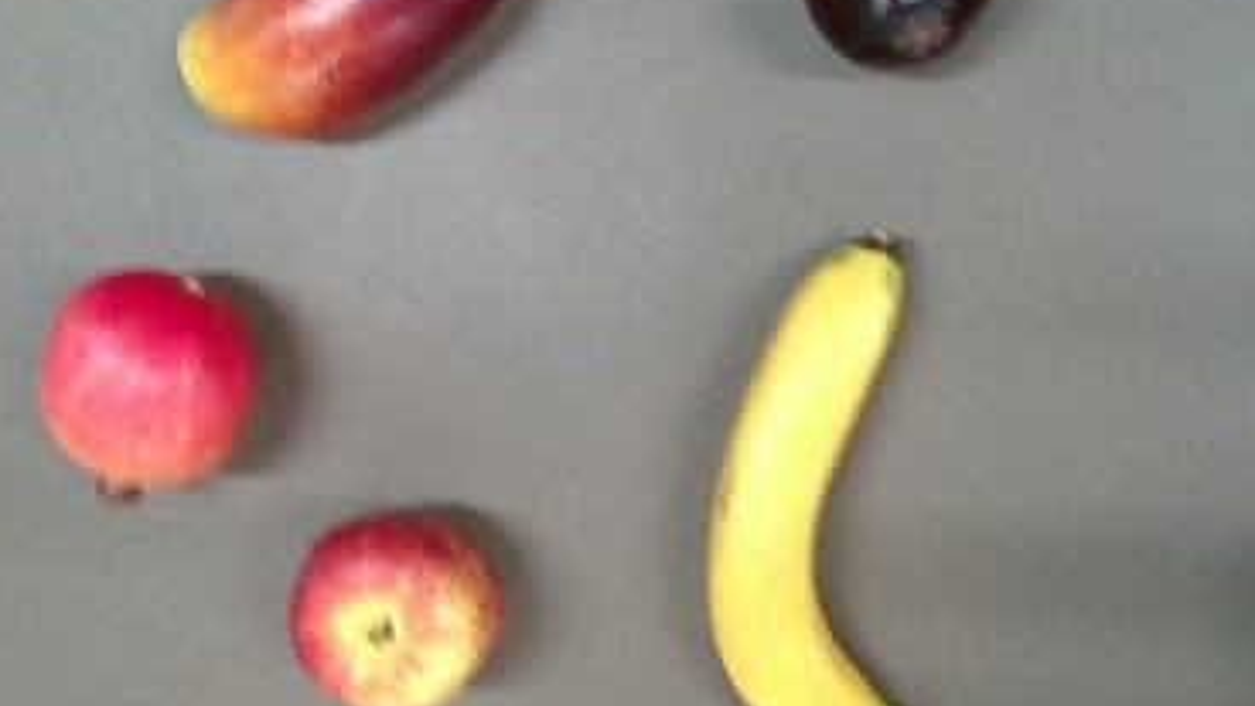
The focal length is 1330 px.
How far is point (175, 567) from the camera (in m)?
0.54
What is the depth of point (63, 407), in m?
0.46
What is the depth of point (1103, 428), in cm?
46.1
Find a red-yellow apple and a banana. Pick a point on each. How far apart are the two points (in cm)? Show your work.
Red-yellow apple: at (397, 619), depth ≈ 45.8 cm
Banana: at (789, 670), depth ≈ 46.1 cm
Offset across the image ≈ 13.7 cm
Depth offset = 46.1 − 45.8 = 0.3 cm
Straight-line distance = √(offset across the image² + depth offset²) = √(13.7² + 0.3²) = 13.7 cm
